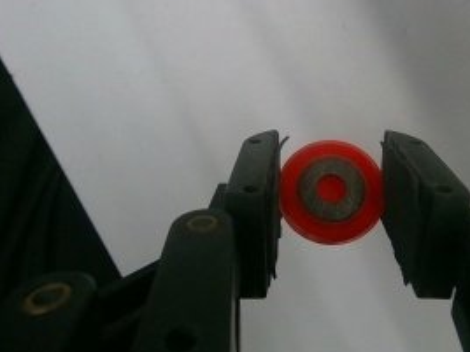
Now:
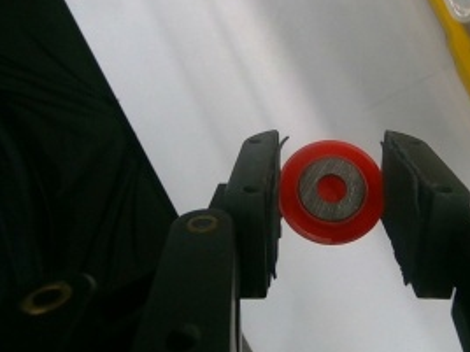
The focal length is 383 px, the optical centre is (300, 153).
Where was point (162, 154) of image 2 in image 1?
[62, 121]
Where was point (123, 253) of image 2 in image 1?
hidden
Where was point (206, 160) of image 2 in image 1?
[146, 127]
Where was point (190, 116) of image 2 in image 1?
[112, 41]
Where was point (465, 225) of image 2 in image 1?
on the gripper
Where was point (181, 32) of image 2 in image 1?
out of view
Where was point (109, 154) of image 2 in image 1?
[10, 135]
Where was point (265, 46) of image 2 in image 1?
out of view
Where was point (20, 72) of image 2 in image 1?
out of view
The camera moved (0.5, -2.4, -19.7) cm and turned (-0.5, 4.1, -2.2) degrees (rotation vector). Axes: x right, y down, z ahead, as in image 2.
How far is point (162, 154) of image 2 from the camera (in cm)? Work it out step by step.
Same point in image 1: (62, 121)
Lens distortion: small
Corrected for the turn = (62, 121) rotated by (0.5, -4.1, 2.2) degrees = (24, 106)
Parallax in x = 24 - 162 = -138 px
Pixels from centre = 24 - 300 = -276 px
Depth = (focal length * move right - pixels from centre * move ahead) / parallax = (383 * 0.5 - (-276) * (-19.7)) / (-138) = (191.5 - 5437.2) / (-138) = -5245.7 / (-138) = 38.0 cm
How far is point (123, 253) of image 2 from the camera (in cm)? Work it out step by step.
Same point in image 1: hidden, so can't triangulate
Depth by eye ~ 44.6 cm
